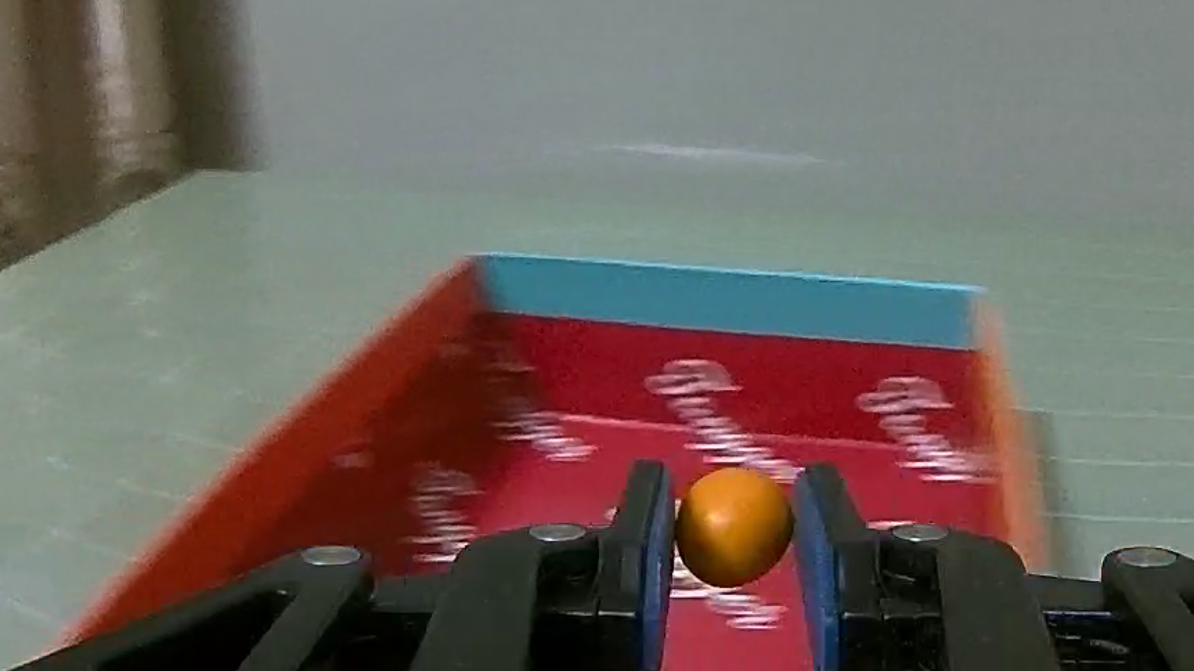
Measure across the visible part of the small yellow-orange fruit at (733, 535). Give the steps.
True size ≈ 1.6 cm
Opposite edges: (733, 468), (733, 585)
Size in pixels = 585 − 468 = 117 px
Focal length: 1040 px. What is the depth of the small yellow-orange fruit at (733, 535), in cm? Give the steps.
Distance = focal length × true size / size in pixels = 1040 × 1.6 / 117 = 14.2 cm
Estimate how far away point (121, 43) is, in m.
0.616
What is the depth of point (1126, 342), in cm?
41.2
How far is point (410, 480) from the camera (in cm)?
28.9
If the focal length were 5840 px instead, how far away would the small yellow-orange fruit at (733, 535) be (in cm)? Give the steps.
Distance = focal length × true size / size in pixels = 5840 × 1.6 / 117 = 79.9 cm
